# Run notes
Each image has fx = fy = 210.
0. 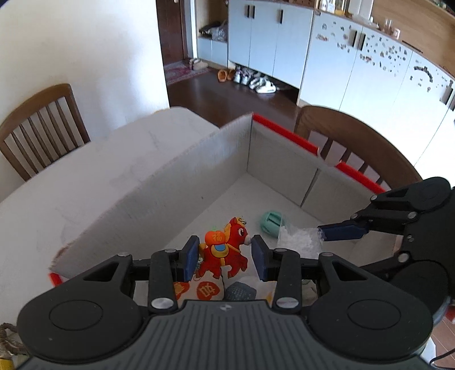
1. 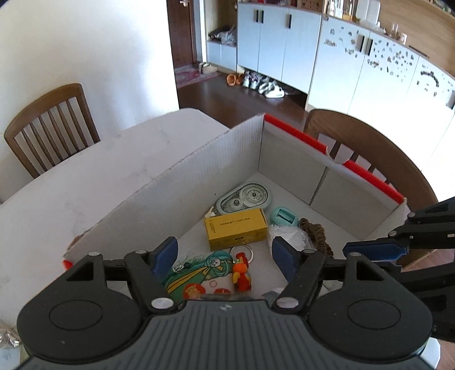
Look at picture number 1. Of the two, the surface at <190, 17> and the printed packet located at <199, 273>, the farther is the surface at <190, 17>.
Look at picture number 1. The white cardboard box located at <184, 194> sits 23.0 cm from the camera.
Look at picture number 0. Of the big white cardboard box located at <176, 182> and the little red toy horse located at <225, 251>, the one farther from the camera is the big white cardboard box.
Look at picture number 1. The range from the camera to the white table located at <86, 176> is 34.2 cm.
